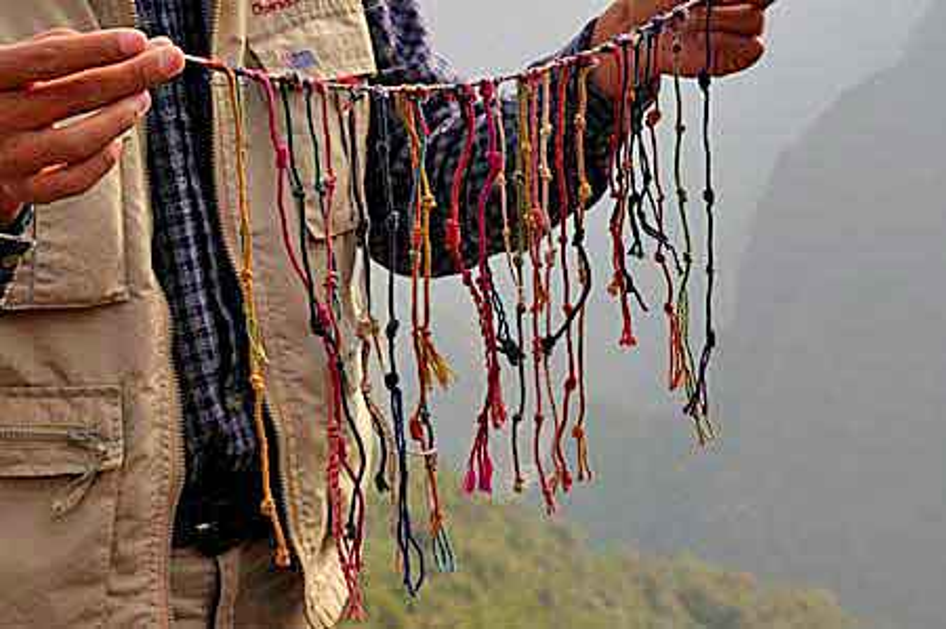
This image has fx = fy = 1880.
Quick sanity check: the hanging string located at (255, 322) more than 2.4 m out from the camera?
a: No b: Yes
a
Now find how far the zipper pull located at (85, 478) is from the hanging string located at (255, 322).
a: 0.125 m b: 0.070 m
a
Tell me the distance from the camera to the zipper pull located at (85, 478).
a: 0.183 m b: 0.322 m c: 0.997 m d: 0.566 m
c
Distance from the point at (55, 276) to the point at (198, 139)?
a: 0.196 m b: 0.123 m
b
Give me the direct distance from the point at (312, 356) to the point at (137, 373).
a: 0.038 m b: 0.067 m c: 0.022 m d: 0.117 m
d
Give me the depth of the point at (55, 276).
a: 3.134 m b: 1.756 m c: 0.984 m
c
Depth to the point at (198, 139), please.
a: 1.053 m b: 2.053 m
a
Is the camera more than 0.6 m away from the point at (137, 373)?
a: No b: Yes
b
